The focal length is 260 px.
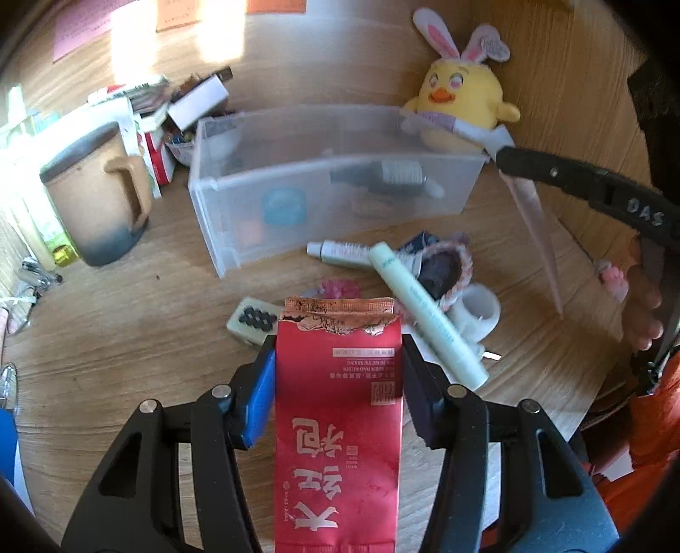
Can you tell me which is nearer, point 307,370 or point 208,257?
point 307,370

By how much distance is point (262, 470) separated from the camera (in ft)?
0.33

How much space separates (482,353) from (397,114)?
1.010 ft

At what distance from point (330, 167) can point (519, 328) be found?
185mm

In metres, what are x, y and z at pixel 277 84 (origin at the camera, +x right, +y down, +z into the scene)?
(-0.091, -0.279, 0.301)

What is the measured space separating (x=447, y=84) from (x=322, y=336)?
1.303 ft

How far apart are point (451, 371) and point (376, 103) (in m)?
0.43

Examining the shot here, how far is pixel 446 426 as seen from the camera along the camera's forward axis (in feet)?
0.22

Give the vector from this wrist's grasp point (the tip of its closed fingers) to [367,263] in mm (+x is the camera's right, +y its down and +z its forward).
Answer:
(20, -43, 53)

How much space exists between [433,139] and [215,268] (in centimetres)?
26.9

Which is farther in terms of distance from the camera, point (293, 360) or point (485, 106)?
point (485, 106)

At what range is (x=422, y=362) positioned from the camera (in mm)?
94

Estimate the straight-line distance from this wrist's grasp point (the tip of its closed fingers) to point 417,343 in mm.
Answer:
44

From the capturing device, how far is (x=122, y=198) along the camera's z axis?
15.5cm

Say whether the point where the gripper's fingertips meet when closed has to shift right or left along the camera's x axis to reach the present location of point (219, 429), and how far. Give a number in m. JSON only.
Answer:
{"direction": "left", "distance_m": 0.033}

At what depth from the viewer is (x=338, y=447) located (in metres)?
0.09

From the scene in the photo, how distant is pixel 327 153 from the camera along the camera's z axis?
30.8 centimetres

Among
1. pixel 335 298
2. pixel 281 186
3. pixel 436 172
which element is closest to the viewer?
pixel 281 186

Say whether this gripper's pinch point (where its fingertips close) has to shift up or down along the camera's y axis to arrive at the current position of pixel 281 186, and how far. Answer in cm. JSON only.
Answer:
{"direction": "up", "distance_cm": 8.9}

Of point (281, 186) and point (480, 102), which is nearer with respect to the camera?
point (281, 186)

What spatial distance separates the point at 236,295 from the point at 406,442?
0.14m

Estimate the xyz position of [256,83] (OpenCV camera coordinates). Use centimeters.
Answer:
(-11.9, -27.4, 28.7)

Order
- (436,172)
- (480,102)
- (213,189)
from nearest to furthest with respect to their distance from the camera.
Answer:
(213,189) → (436,172) → (480,102)

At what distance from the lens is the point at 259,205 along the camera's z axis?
0.505 ft

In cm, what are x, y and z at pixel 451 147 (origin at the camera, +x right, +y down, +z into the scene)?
(12.3, -14.0, 24.4)

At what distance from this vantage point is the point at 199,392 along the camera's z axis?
124mm

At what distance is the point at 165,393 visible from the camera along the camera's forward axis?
11.9cm
